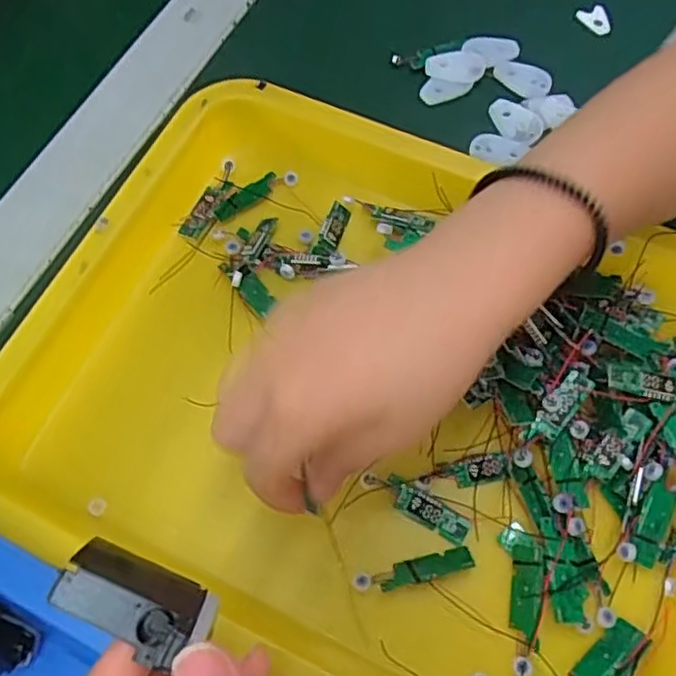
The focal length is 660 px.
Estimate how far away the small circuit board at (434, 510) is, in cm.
29.9
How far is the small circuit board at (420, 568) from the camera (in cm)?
28.9
